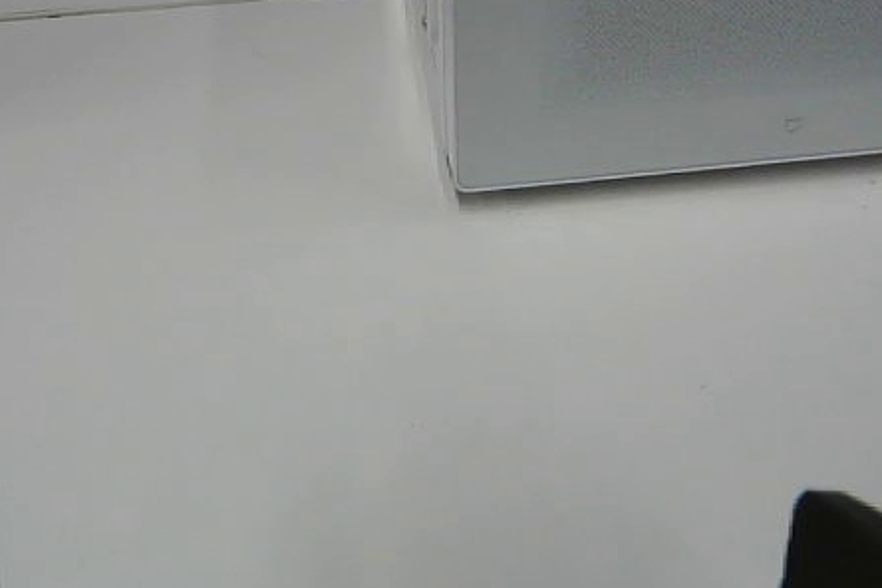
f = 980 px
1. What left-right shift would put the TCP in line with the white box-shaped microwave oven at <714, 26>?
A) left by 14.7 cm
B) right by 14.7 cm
B
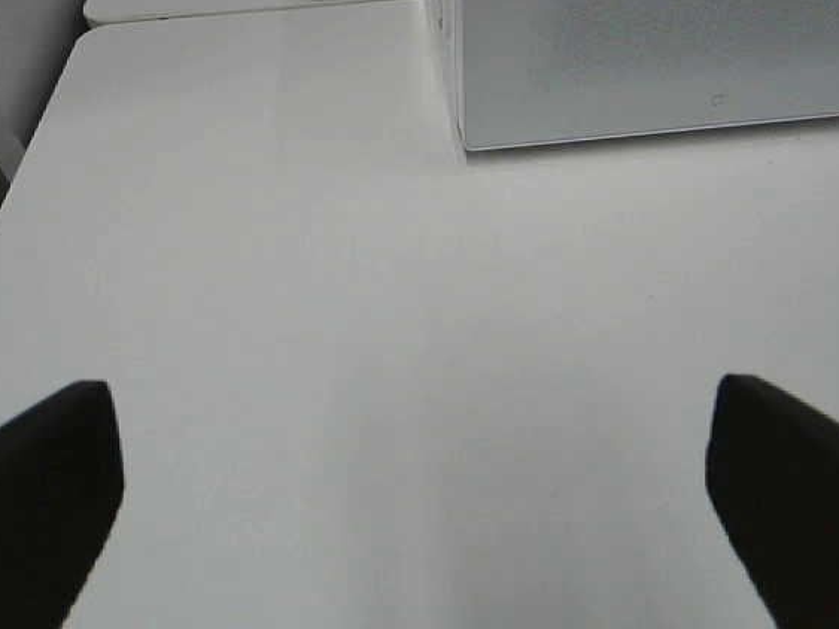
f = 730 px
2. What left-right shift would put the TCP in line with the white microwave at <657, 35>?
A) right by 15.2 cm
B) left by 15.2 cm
A
